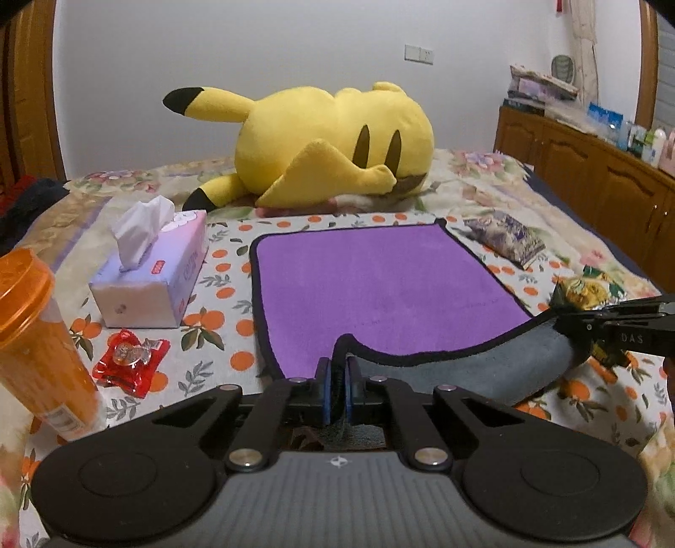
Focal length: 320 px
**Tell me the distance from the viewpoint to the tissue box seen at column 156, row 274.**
0.245 m

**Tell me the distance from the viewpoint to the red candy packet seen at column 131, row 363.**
0.213 m

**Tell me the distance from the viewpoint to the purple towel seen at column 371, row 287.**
0.340 m

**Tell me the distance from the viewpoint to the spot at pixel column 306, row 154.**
0.430 m

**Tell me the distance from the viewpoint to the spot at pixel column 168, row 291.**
0.247 m

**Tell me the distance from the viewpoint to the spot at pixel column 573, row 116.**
1.057 m

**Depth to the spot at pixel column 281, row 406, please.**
0.083 m

